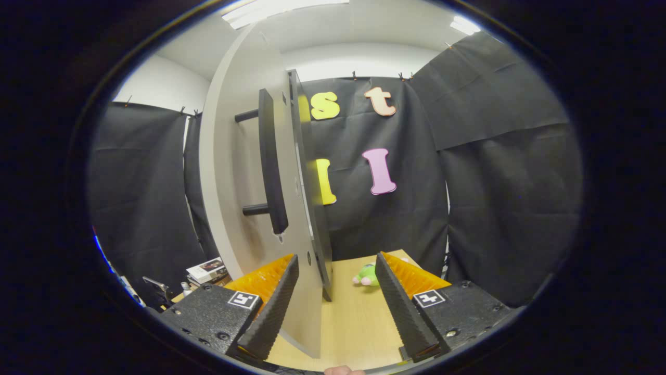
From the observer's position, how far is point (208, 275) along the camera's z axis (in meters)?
0.500

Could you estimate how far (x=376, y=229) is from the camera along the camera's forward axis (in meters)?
0.939

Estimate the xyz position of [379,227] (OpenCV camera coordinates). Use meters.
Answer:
(0.267, 0.240, 0.938)

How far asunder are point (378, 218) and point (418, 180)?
1.141 ft

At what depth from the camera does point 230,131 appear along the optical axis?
0.363 feet

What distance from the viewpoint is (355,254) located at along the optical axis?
95.6cm

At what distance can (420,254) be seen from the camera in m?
0.956

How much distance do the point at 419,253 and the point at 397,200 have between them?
0.467 m

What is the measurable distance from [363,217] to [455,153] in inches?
26.51

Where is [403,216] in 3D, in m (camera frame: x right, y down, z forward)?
(0.414, 0.169, 0.927)

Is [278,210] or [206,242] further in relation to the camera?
[206,242]

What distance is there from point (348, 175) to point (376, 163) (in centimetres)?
17.5

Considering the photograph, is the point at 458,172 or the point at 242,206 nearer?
the point at 242,206

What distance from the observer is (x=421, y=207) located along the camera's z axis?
35.88 inches

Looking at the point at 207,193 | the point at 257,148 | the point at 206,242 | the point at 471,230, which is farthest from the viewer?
the point at 206,242

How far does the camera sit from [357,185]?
925 mm

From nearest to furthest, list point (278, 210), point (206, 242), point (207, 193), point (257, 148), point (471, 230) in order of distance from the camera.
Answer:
point (207, 193)
point (278, 210)
point (257, 148)
point (471, 230)
point (206, 242)

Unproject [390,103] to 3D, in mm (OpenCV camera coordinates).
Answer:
(362, -642, 892)

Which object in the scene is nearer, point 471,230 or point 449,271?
point 471,230

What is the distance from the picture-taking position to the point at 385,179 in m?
0.907

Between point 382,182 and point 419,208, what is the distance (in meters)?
0.303

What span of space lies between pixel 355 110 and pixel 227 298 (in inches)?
42.92

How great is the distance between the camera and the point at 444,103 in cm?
66.0
